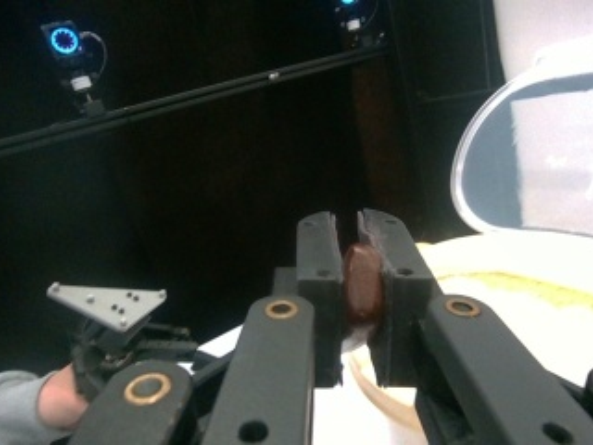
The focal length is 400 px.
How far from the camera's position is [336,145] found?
58.65 inches

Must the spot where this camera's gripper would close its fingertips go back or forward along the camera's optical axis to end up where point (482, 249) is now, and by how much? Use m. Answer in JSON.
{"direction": "forward", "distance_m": 0.204}

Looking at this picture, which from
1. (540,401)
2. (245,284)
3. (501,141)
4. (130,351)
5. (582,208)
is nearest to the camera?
(540,401)

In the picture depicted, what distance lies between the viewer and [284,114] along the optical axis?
4.479 feet

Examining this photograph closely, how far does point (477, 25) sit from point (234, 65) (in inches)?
31.66

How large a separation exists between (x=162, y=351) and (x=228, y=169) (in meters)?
0.974

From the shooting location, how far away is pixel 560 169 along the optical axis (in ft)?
0.907

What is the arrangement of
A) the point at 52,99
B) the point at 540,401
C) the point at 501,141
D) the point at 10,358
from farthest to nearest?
the point at 10,358
the point at 52,99
the point at 501,141
the point at 540,401

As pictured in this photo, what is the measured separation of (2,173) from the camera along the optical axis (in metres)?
1.035

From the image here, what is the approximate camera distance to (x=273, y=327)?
0.218 feet

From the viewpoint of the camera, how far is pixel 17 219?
3.529 ft

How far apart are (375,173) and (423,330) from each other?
1.562 m

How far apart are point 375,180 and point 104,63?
1.005 meters

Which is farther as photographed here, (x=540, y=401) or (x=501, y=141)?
(x=501, y=141)

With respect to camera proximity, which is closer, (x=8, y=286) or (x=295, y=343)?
(x=295, y=343)

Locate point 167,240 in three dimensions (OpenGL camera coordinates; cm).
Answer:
(-40.1, -5.5, -127.3)

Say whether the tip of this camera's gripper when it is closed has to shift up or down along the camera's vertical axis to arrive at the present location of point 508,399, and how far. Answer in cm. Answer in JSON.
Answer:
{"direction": "down", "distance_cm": 1.6}

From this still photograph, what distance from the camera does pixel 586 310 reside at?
24.1 cm

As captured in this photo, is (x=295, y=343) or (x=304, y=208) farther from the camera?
(x=304, y=208)

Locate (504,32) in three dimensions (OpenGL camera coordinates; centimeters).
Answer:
(68.3, 62.2, -128.4)

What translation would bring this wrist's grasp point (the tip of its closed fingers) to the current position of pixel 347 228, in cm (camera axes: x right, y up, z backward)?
(18.9, -1.9, -147.0)

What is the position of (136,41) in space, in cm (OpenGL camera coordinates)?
(-43.4, 49.1, -110.4)

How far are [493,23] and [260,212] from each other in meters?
0.996

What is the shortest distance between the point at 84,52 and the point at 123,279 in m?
0.636

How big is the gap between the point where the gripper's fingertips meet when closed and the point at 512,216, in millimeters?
251

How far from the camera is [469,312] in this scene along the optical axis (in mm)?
69

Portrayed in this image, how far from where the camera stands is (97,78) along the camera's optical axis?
3.512 feet
